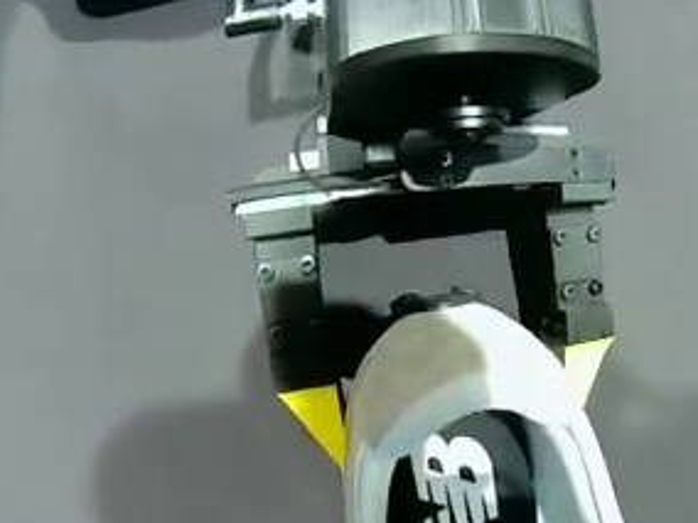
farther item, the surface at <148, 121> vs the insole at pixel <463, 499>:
The surface at <148, 121>
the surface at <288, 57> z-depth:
25.2 cm
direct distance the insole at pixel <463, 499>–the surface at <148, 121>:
23.2 cm
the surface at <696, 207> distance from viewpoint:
22.0 cm
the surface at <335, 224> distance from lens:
22.7 cm
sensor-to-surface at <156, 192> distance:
24.5 cm
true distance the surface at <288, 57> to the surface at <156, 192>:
9.1 cm
